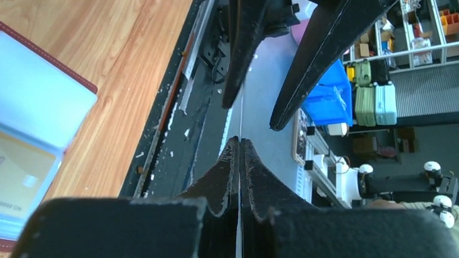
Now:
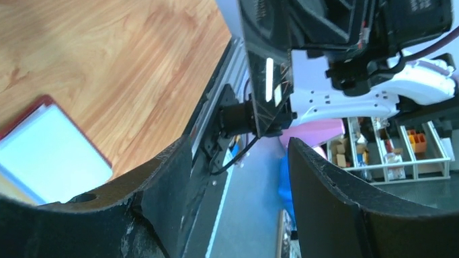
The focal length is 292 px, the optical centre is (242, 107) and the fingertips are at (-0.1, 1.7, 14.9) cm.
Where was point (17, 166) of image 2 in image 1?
out of view
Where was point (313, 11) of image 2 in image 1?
out of view
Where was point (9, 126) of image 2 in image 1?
out of view
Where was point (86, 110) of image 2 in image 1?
[51, 31]
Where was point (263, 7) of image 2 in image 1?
out of view
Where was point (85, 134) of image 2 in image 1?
[56, 60]
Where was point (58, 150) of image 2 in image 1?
[25, 81]
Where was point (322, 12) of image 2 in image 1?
out of view
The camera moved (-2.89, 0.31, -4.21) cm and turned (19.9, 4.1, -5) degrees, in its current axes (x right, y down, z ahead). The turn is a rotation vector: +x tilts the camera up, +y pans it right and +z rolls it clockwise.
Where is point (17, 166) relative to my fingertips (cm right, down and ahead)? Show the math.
In image 1: out of view, so can't triangulate
Depth ≈ 23.3 cm
Right of the camera ≈ -18.2 cm
Down from the camera ≈ 4.8 cm
Offset = (right, down, depth) - fingertips = (-18.2, 4.8, 23.3) - (-0.1, 1.7, 14.9) = (-18.1, 3.1, 8.4) cm
Between the fingers? no
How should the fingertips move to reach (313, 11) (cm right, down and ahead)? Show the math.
In image 1: out of view, so can't triangulate
Depth ≈ 16.1 cm
Right of the camera = (x - centre x) · depth / focal length = (313 - 242) · 16.1 / 292 = 3.9 cm
Down from the camera = (y - centre y) · depth / focal length = (11 - 107) · 16.1 / 292 = -5.3 cm
Offset = (right, down, depth) - fingertips = (3.9, -5.3, 16.1) - (-0.1, 1.7, 14.9) = (4.0, -7.0, 1.2) cm
Between the fingers? no
